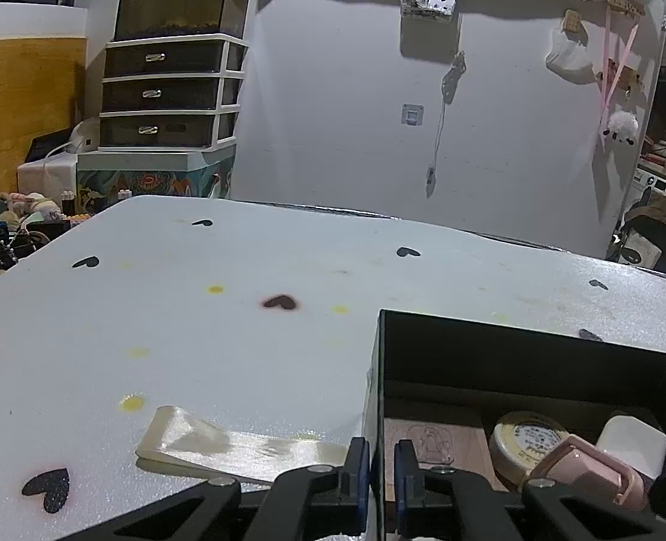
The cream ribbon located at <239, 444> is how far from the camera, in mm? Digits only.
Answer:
222
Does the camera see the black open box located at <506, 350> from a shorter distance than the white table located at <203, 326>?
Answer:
yes
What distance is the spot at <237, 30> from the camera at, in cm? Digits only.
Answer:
105.4
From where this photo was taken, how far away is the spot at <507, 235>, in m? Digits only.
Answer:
1.230
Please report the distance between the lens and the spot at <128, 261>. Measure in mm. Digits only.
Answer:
432
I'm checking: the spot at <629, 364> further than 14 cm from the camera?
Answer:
yes
